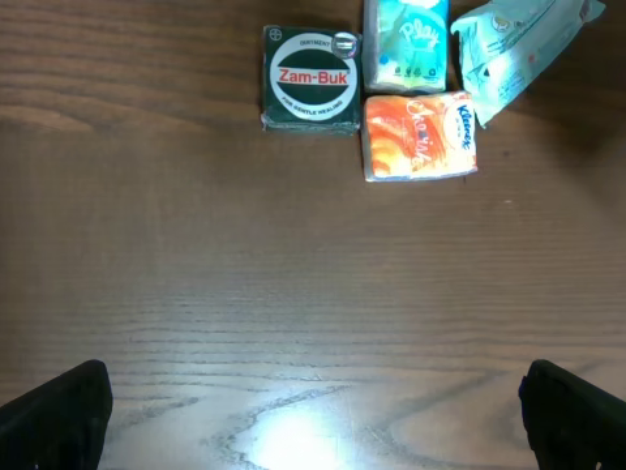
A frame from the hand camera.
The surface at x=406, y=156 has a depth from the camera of twenty-seven centimetres.
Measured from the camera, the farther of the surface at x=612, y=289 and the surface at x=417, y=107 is the surface at x=612, y=289.
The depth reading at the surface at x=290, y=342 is thirty centimetres.
